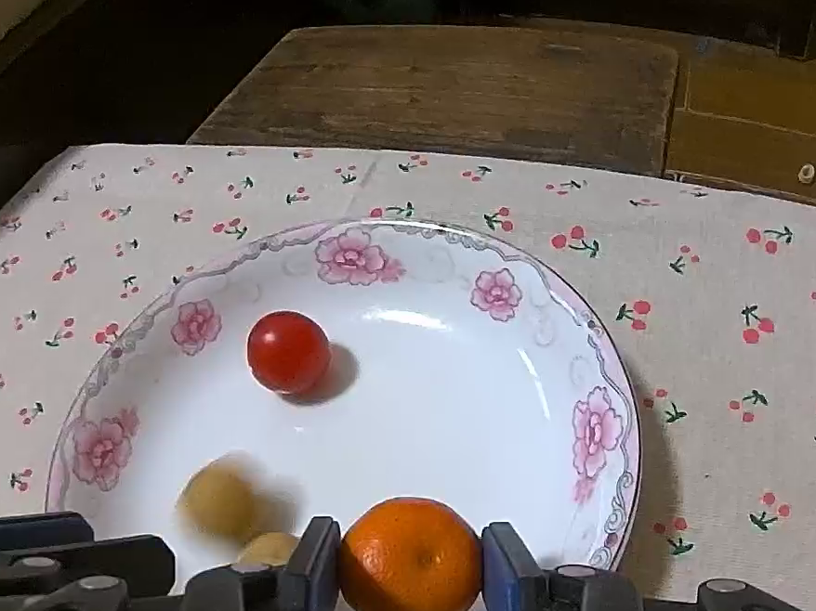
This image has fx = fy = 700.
[request] Is the right half of the image free of the cherry tomato at (284, 348)?
[reply] yes
[request] If the photo were flipped upside down, which of the mandarin at (408, 558) or the cherry tomato at (284, 348) would end up nearer the top edge?
[reply] the mandarin
[request] Suppose the mandarin at (408, 558) stays put and the cherry tomato at (284, 348) is blown away from it. Would the cherry tomato at (284, 348) drift to the right in the photo?
[reply] no
